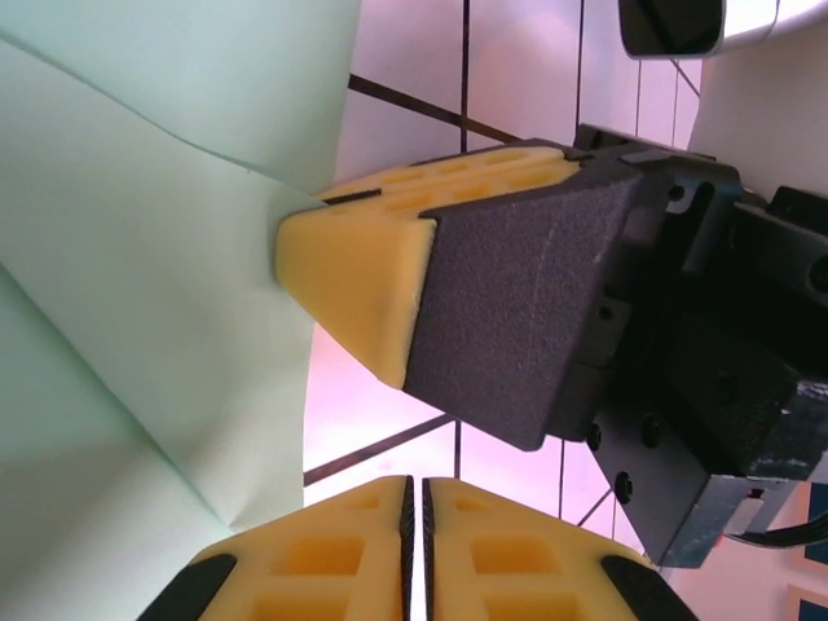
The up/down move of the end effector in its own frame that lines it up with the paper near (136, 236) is 4.4 centimetres up.
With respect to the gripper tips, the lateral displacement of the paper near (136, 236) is 5.1 centimetres left.
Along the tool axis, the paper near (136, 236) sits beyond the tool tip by 2.0 centimetres.
